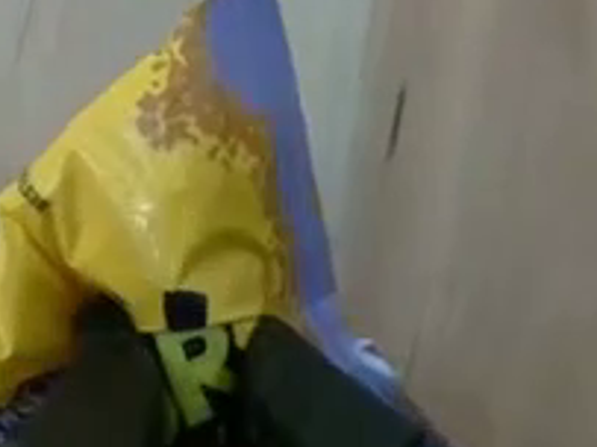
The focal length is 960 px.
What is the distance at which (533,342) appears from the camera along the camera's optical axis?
0.106 meters

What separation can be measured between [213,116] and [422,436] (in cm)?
3.3

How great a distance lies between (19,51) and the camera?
95 millimetres

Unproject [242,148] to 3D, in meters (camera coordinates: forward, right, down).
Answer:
(0.089, -0.005, -0.007)

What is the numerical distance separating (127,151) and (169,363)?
0.020 meters

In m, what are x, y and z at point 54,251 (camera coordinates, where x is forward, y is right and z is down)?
(0.087, -0.023, 0.003)

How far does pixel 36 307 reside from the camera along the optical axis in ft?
0.285

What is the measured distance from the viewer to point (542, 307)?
0.348ft

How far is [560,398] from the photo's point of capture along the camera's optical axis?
10.6 cm

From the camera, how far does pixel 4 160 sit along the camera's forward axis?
3.69 inches

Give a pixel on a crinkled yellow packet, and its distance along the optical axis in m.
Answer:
(89,257), 0.085 m

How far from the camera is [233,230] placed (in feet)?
0.290

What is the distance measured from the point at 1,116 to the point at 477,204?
0.050 metres

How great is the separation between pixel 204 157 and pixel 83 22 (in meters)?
0.022

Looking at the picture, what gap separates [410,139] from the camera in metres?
0.104
